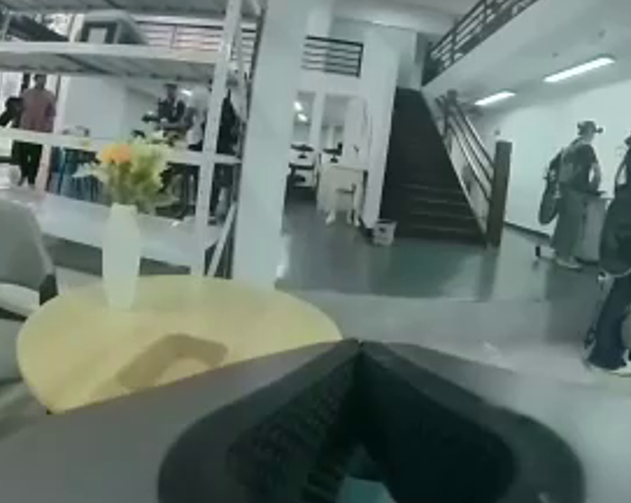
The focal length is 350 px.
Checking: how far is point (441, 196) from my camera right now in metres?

4.50 meters from the camera.

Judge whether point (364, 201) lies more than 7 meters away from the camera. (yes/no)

no

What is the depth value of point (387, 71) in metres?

I'd estimate 3.60 meters.

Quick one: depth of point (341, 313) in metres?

2.17 meters, roughly.

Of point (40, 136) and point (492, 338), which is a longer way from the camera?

Point (492, 338) lies farther out.

